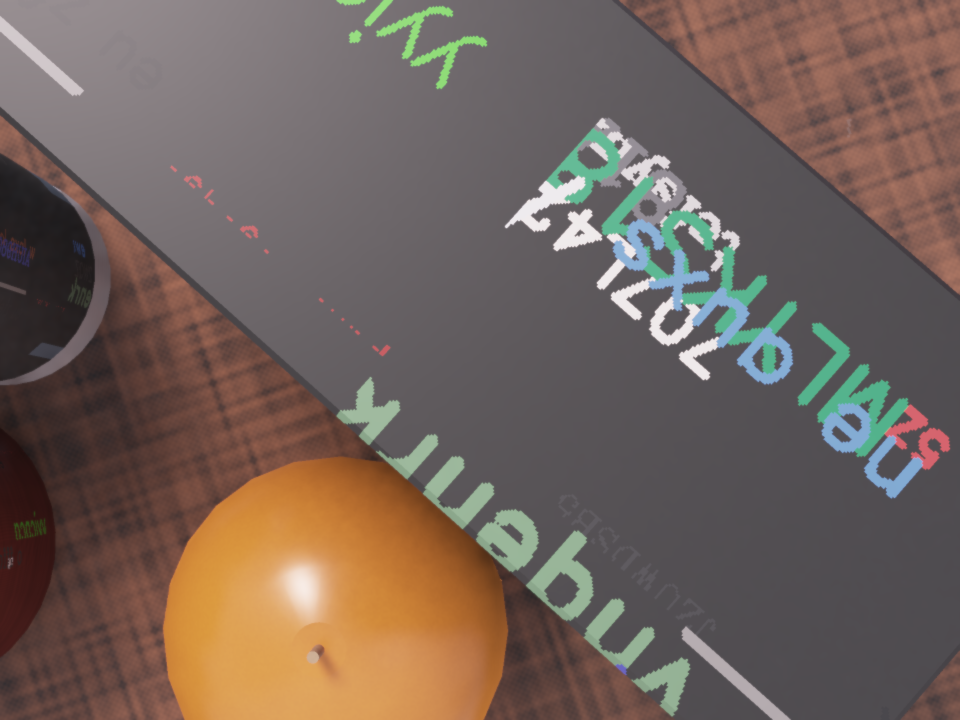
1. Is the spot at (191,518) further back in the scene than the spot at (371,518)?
Yes
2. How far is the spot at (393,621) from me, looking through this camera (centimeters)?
The spot at (393,621) appears at a camera distance of 29.1 cm.
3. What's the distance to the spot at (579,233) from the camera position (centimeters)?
The camera's distance to the spot at (579,233) comes out to 15.4 cm.
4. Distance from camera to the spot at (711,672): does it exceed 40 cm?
No
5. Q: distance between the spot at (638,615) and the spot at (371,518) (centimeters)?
The vector from the spot at (638,615) to the spot at (371,518) has a length of 15.5 cm.
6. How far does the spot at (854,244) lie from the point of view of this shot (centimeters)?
Looking through the camera, the spot at (854,244) is about 15.4 cm away.
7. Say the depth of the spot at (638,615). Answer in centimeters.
The depth of the spot at (638,615) is 15.1 cm.
